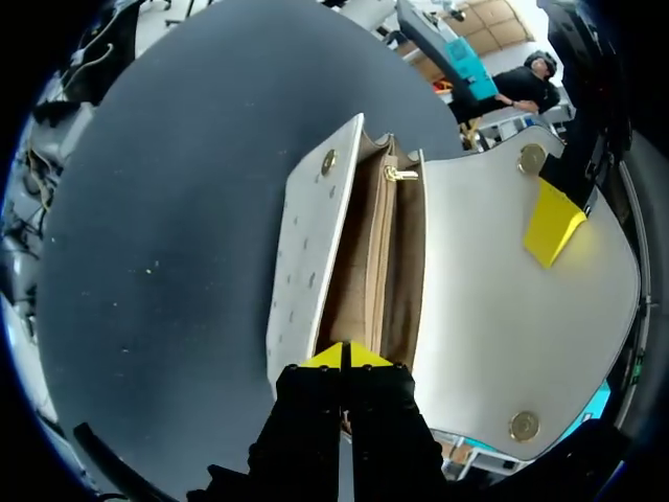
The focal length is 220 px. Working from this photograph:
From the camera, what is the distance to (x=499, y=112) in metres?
2.138

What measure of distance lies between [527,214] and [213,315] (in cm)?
23.4

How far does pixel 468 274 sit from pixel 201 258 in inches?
7.89

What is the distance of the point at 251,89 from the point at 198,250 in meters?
0.188

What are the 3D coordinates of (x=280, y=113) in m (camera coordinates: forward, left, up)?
(0.203, 0.074, 0.165)

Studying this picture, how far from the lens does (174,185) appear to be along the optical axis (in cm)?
14.1

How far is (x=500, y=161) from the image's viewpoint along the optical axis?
0.100 meters

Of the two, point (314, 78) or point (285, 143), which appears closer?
point (285, 143)

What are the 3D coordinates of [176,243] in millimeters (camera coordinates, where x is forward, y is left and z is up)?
(144, 141, 14)

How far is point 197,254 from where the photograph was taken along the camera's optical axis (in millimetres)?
155

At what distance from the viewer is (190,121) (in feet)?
0.469

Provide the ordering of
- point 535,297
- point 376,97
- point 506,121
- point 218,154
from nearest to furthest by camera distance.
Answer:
1. point 535,297
2. point 218,154
3. point 376,97
4. point 506,121

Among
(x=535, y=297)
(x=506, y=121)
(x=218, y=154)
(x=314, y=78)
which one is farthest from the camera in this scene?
(x=506, y=121)

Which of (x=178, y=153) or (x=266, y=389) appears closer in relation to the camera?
(x=178, y=153)

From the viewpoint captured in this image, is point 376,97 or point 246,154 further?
point 376,97

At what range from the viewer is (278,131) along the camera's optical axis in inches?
7.96

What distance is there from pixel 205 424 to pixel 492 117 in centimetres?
389.6

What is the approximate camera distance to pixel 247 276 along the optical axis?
0.183 m

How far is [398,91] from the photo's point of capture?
1.160 feet

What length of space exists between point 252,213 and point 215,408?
19.1 cm

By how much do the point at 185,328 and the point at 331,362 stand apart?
14.3 cm

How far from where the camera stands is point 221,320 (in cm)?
16.5

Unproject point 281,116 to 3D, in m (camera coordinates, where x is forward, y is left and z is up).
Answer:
(0.204, 0.073, 0.161)
